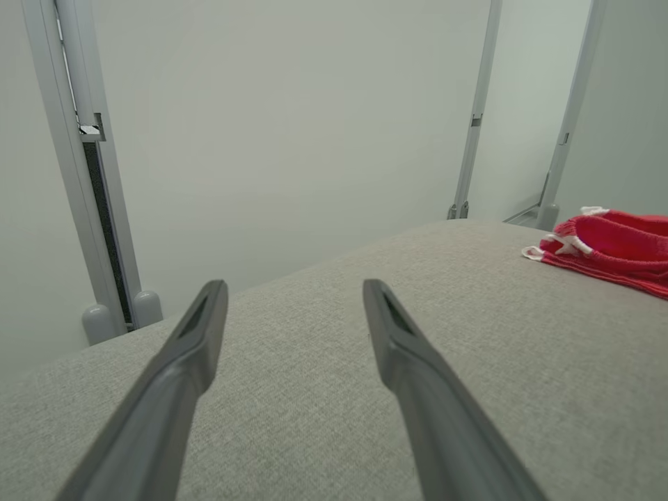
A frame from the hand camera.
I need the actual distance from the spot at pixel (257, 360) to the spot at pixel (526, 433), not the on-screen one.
Around 14.8 cm
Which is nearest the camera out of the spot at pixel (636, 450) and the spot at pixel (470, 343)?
The spot at pixel (636, 450)
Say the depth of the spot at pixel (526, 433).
Around 16.7 cm
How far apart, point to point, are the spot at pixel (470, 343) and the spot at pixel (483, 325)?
Around 3.0 cm
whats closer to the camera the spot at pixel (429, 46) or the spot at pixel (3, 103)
The spot at pixel (3, 103)
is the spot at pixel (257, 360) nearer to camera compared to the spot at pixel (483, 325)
Yes
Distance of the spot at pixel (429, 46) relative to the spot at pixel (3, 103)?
Around 82.3 cm
